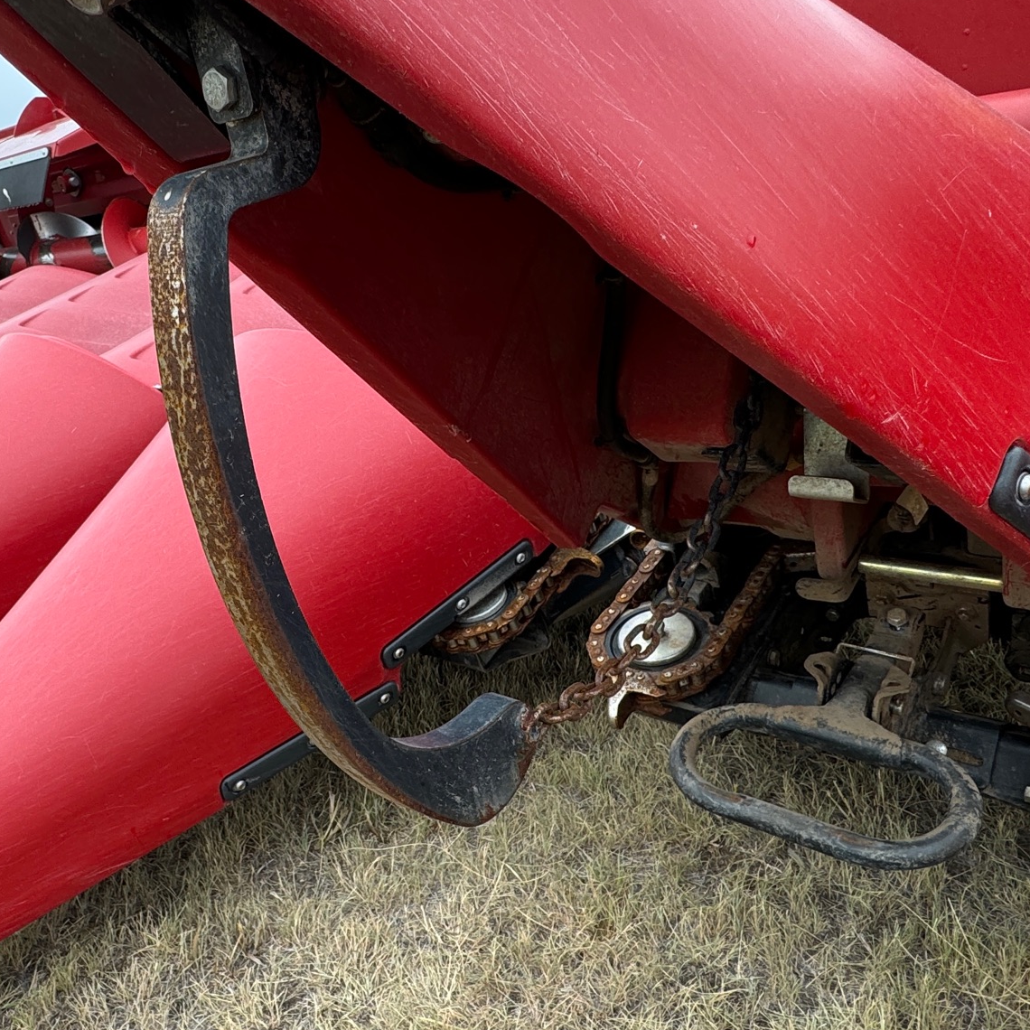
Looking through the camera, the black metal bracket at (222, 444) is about 682mm away.
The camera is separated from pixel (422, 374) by 979mm.
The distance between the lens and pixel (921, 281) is 775mm.
